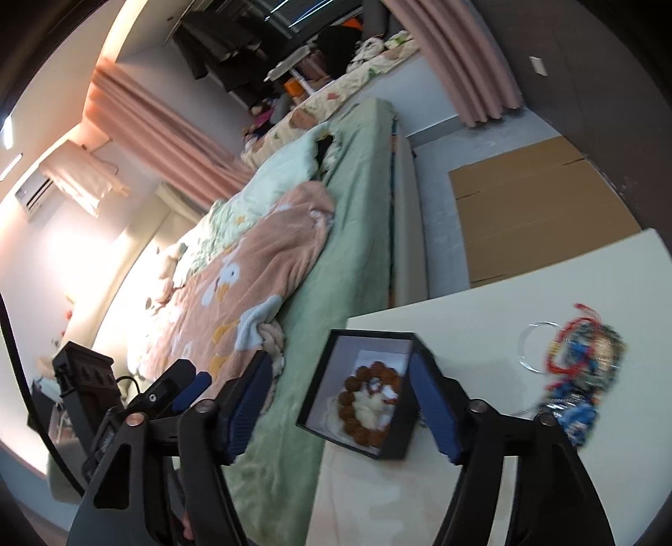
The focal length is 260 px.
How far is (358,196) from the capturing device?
0.59 metres

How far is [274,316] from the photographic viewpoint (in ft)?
1.51

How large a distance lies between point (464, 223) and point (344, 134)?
2.051 ft

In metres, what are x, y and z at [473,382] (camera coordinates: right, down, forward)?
(0.128, 0.090, 0.214)

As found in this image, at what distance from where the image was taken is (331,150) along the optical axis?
821mm

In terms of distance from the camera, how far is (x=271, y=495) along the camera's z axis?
26.0 centimetres

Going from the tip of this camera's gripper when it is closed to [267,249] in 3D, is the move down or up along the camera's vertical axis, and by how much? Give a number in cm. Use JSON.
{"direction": "up", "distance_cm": 12.1}

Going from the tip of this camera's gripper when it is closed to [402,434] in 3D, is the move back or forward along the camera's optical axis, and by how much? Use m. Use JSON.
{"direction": "forward", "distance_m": 0.073}

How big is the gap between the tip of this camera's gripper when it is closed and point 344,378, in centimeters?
18.1

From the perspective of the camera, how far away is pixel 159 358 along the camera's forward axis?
34.60 inches

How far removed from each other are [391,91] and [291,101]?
3.455 ft

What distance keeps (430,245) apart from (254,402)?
979 millimetres

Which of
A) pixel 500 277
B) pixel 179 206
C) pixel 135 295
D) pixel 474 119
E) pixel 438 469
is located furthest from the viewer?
pixel 179 206

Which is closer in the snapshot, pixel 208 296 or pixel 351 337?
pixel 351 337

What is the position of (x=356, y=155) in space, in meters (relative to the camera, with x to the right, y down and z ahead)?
(0.053, -0.423, 0.742)

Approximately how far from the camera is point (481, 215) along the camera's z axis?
87.1 centimetres

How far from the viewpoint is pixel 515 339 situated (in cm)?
20.6

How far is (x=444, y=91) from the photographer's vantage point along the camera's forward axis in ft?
3.62

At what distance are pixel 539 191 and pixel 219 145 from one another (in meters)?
2.07

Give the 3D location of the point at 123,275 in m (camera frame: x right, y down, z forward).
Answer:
(-1.746, -0.110, 1.541)

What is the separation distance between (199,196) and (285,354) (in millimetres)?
2173

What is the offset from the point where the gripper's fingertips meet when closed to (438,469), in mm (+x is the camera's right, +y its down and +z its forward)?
(90, 130, 54)

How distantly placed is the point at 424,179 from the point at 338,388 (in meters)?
1.25

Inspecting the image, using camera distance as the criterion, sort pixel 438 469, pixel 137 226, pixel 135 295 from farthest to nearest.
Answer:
1. pixel 137 226
2. pixel 135 295
3. pixel 438 469

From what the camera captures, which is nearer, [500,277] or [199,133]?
[500,277]

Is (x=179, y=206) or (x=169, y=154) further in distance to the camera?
(x=179, y=206)

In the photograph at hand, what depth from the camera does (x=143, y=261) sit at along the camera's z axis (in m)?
1.69
